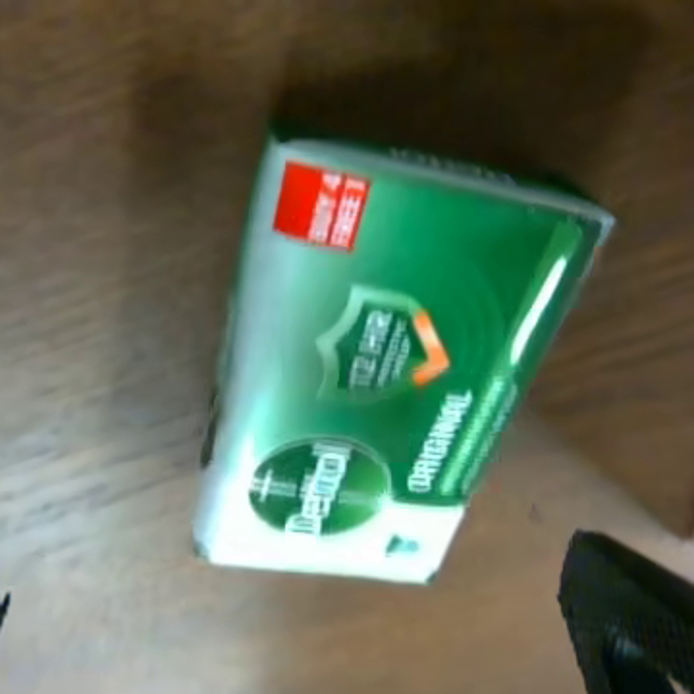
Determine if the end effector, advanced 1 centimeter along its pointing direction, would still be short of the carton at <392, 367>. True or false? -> True.
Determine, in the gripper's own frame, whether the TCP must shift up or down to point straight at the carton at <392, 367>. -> Up.
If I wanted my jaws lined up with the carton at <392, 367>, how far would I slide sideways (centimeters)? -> 1.8 centimeters to the right.
